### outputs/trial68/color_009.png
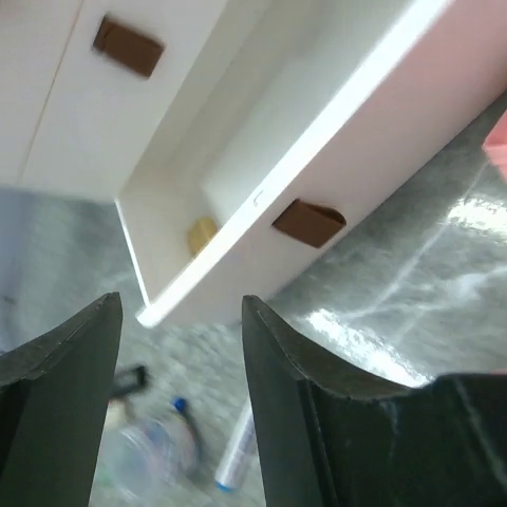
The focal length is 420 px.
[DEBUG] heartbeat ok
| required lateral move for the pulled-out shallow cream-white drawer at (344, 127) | Right. |
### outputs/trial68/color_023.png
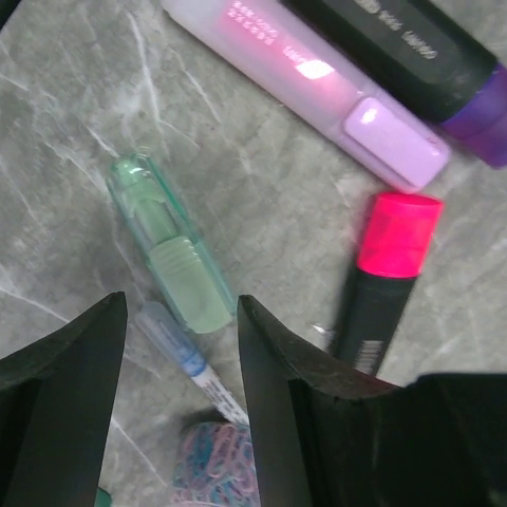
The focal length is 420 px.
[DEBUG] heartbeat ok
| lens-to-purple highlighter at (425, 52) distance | 0.136 m. |
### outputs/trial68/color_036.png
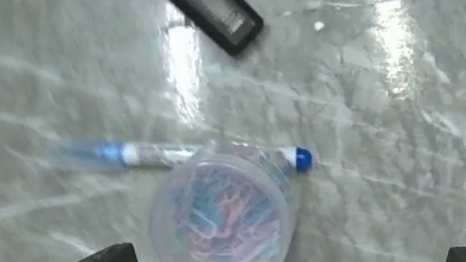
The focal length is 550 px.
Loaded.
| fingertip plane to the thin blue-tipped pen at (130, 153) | 0.105 m. |
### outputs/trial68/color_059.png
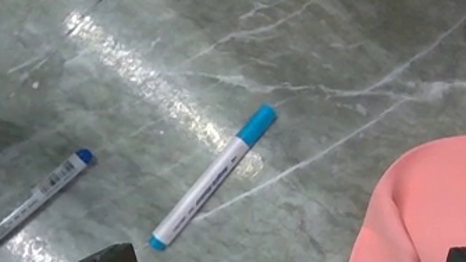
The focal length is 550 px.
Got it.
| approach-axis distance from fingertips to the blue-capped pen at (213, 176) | 0.162 m. |
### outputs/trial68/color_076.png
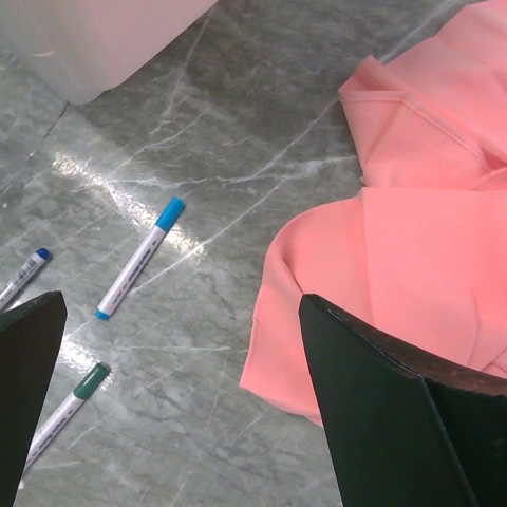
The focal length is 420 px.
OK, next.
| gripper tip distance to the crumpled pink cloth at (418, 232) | 0.227 m. |
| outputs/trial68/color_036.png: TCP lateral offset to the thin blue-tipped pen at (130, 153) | 0.083 m left. |
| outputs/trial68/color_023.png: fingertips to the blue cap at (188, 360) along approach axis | 0.006 m. |
